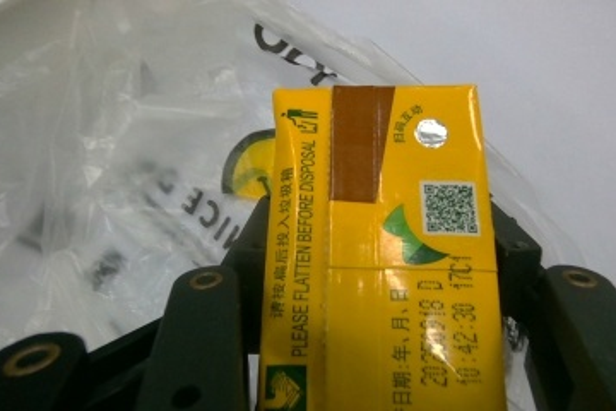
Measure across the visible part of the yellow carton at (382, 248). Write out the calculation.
True size ≈ 4.5 cm
Edges: (267, 248), (493, 248)
Apparent size = 493 − 267 = 226 px
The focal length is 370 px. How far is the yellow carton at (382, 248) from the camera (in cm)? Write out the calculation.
Depth = focal length × true size / apparent size = 370 × 4.5 / 226 = 7.4 cm
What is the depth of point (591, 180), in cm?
22.0
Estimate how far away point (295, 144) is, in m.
0.082
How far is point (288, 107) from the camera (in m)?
0.085
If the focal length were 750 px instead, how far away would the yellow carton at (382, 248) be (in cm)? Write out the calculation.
Depth = focal length × true size / apparent size = 750 × 4.5 / 226 = 14.9 cm
